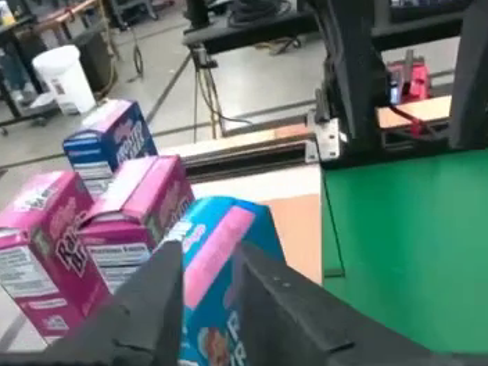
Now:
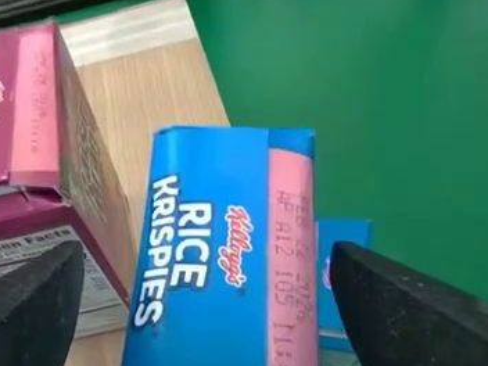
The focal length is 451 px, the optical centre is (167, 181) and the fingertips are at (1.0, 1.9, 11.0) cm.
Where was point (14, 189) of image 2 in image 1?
[123, 217]
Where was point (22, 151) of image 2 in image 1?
[132, 201]
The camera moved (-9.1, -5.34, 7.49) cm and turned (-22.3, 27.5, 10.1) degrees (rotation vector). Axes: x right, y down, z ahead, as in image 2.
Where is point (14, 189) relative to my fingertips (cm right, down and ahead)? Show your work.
In image 1: (123, 217)
Lens distortion: small
With the camera's turn undone = (123, 217) rotated by (22.3, -27.5, -10.1) degrees = (-146, 56)
Disparity in x = -146 − 14 = -160 px
Pixels from centre = -146 − 167 = -313 px
Depth = (focal length × move right − pixels from centre × move ahead) ÷ disparity = (451 × (-9.1) − (-313) × 7.49) ÷ (-160) = (-4104.1 − (-2344.37)) ÷ (-160) = -1759.73 ÷ (-160) = 11.0 cm
Right of the camera = (x − centre x) × depth ÷ focal length = (14 − 167) × 11.0 ÷ 451 = -3.7 cm
Down from the camera = (y − centre y) × depth ÷ focal length = (189 − 181) × 11.0 ÷ 451 = 0.2 cm
Offset = (right, down, depth) − fingertips = (-3.7, 0.2, 11.0) − (1.0, 1.9, 11.0) = (-4.7, -1.7, 0.0) cm
Is that point where the fingertips would close? maybe
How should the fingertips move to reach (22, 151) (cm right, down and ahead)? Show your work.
In image 1: (132, 201)
Lens distortion: small
With the camera's turn undone = (132, 201) rotated by (22.3, -27.5, -10.1) degrees = (-140, 34)
Disparity in x = -140 − 22 = -162 px
Pixels from centre = -140 − 167 = -307 px
Depth = (focal length × move right − pixels from centre × move ahead) ÷ disparity = (451 × (-9.1) − (-307) × 7.49) ÷ (-162) = (-4104.1 − (-2299.43)) ÷ (-162) = -1804.67 ÷ (-162) = 11.1 cm
Right of the camera = (x − centre x) × depth ÷ focal length = (22 − 167) × 11.1 ÷ 451 = -3.6 cm
Down from the camera = (y − centre y) × depth ÷ focal length = (151 − 181) × 11.1 ÷ 451 = -0.7 cm
Offset = (right, down, depth) − fingertips = (-3.6, -0.7, 11.1) − (1.0, 1.9, 11.0) = (-4.6, -2.6, 0.1) cm
Is that point where the fingertips would close? no
